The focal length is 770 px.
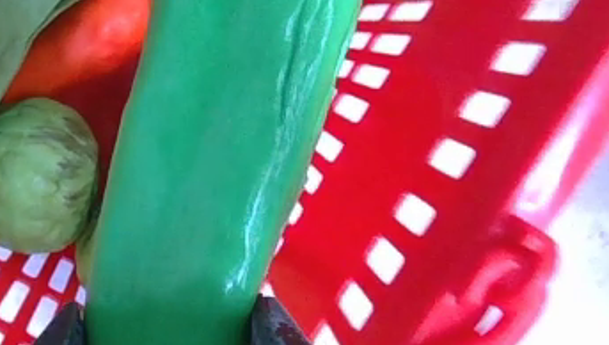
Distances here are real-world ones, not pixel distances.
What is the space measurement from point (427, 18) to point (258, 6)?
18.5 cm

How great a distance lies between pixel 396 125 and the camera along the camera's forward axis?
27.1 centimetres

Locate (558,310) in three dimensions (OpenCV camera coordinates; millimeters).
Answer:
(139, 78, 453)

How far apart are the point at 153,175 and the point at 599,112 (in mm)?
114

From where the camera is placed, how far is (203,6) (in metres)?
0.124

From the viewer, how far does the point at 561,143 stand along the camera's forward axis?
0.191 m

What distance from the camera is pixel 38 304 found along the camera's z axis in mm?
329

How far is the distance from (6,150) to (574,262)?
12.25 inches

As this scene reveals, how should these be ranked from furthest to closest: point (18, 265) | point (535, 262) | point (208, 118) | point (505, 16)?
point (18, 265), point (505, 16), point (535, 262), point (208, 118)

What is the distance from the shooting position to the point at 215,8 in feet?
0.405

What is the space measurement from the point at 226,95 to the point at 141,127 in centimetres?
1.5

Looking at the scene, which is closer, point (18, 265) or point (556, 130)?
point (556, 130)

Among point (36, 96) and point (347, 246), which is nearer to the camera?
point (347, 246)

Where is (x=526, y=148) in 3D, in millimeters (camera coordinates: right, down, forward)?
(52, -5, 195)

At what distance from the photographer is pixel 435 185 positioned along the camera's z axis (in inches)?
8.82

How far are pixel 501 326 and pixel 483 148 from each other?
1.96 inches

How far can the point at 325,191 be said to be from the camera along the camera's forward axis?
11.63 inches

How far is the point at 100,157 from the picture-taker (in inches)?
14.50

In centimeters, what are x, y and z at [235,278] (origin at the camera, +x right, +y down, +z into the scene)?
(-1.2, 1.8, 12.9)

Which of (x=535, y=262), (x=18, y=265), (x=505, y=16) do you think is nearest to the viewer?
(x=535, y=262)

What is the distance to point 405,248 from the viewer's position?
21.9 centimetres

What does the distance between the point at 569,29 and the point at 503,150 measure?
0.034 m
